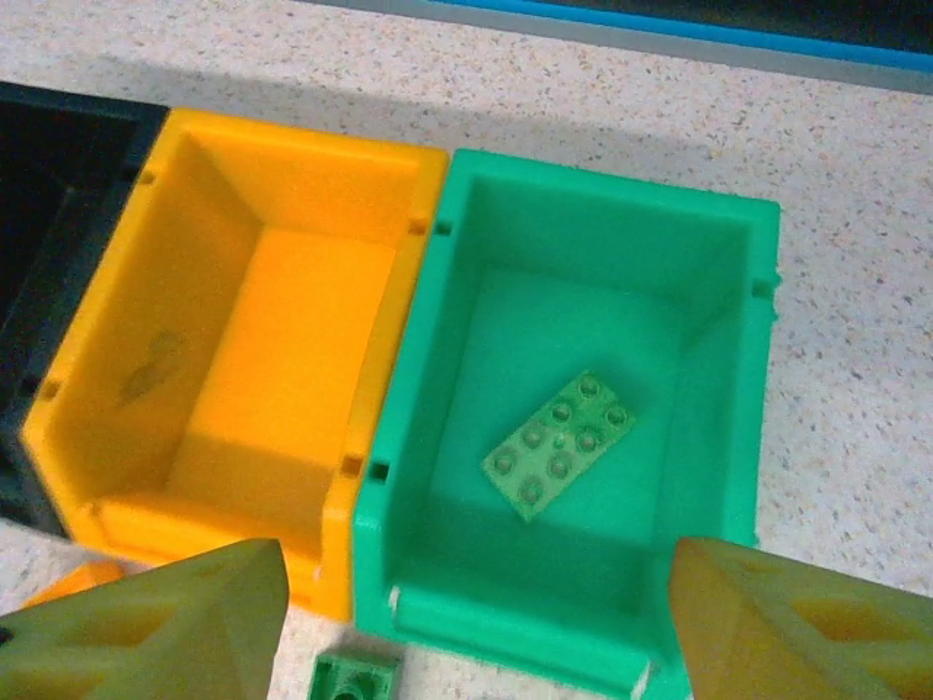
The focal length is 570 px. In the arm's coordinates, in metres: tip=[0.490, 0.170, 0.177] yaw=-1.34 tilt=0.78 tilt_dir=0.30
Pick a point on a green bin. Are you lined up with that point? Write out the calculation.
Green bin: pixel (583, 184)
Going straight down, the gripper lands at: (499, 554)
Offset right in the picture ~ 0.035 m
Offset up in the picture ~ 0.128 m
Picture right, in the arm's axes = (cos(yaw), sin(yaw)) = (cos(-1.34), sin(-1.34)) = (0.229, -0.973)
Picture up, in the arm's axes = (-sin(yaw), cos(yaw)) = (0.973, 0.229)
Move = offset right * picture right + offset up * picture up = 0.035 * (0.229, -0.973) + 0.128 * (0.973, 0.229) = (0.133, -0.005) m
Target = tip + move = (0.490, 0.170) + (0.133, -0.005) = (0.623, 0.165) m
Distance to move = sqrt(0.133**2 + (-0.005)**2) = 0.133 m
Lined up (within 0.02 m)? 0.133 >= 0.02, so no
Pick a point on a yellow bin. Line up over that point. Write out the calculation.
Yellow bin: pixel (292, 139)
Going straight down, the gripper lands at: (499, 554)
Offset right in the picture ~ -0.077 m
Offset up in the picture ~ 0.156 m
Picture right, in the arm's axes = (cos(yaw), sin(yaw)) = (cos(-1.34), sin(-1.34)) = (0.229, -0.973)
Picture up, in the arm's axes = (-sin(yaw), cos(yaw)) = (0.973, 0.229)
Move = offset right * picture right + offset up * picture up = -0.077 * (0.229, -0.973) + 0.156 * (0.973, 0.229) = (0.134, 0.111) m
Target = tip + move = (0.490, 0.170) + (0.134, 0.111) = (0.624, 0.281) m
Distance to move = sqrt(0.134**2 + 0.111**2) = 0.174 m
Lined up to begin with (within 0.02 m)? 0.174 >= 0.02, so no
